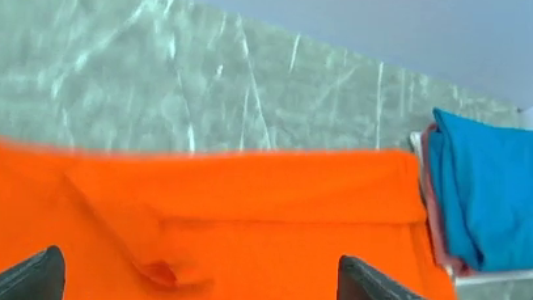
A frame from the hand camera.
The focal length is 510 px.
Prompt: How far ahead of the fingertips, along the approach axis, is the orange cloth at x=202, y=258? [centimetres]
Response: 19.3 cm.

